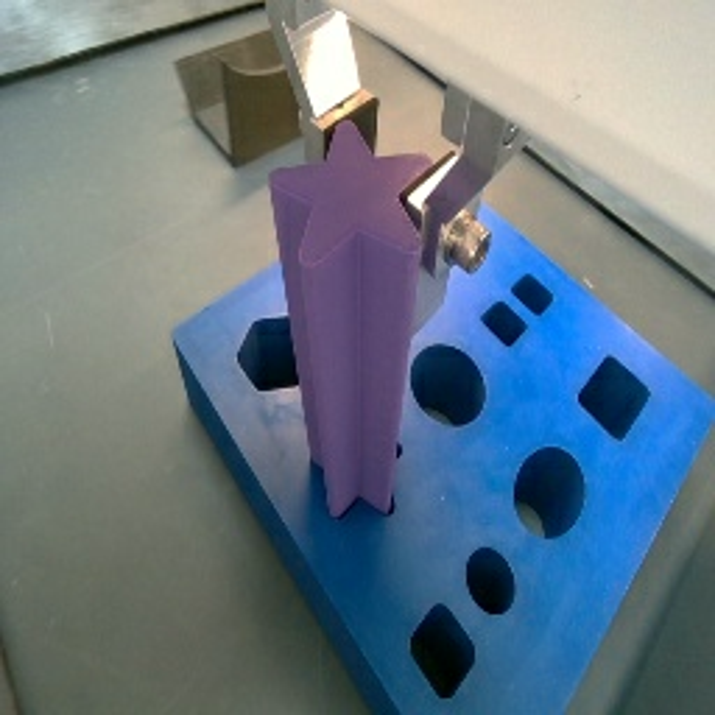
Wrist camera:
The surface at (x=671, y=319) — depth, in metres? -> ~0.360 m
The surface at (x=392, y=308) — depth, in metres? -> ~0.122 m
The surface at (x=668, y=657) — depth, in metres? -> ~0.232 m
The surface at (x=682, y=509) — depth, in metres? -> ~0.275 m
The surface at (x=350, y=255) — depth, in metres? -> ~0.117 m
